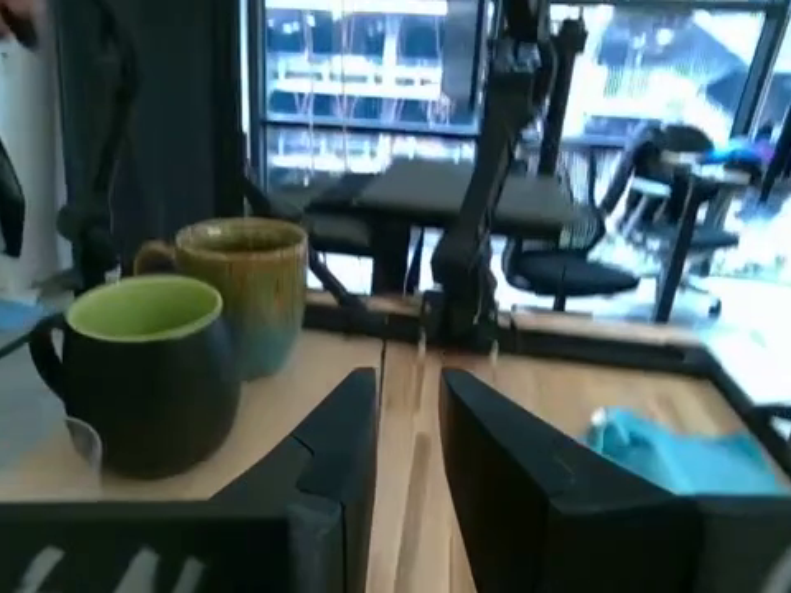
Where in the image do you see a brown mug, and how far from the camera (in cm)?
x=243, y=282, 37.9 centimetres
